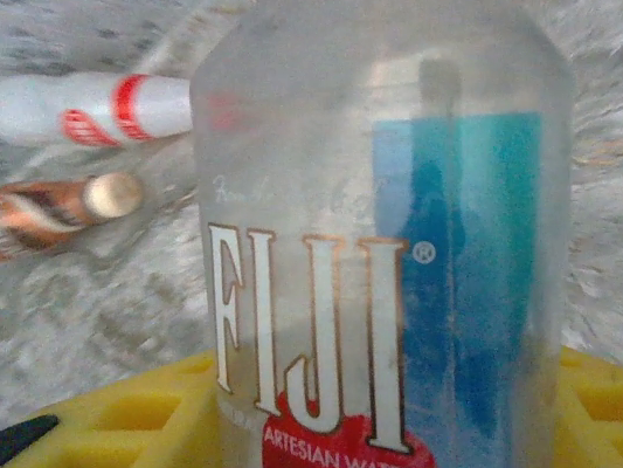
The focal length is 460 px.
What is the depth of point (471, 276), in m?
0.058
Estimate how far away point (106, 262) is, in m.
0.357
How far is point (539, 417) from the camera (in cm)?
6.2
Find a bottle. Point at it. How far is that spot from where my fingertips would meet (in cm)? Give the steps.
Where the fingertips would meet: at (378, 366), depth: about 9.3 cm
Bottle: at (84, 108), depth: about 30.0 cm
Ahead = object depth - fingertip depth = 30.0 - 9.3 = 20.7 cm
Right of the fingertips: about -19.3 cm
Down from the fingertips: about -9.2 cm
Straight-line distance = sqrt(ahead^2 + right^2 + down^2) = sqrt(20.7^2 + (-19.3)^2 + (-9.2)^2) = 29.8 cm
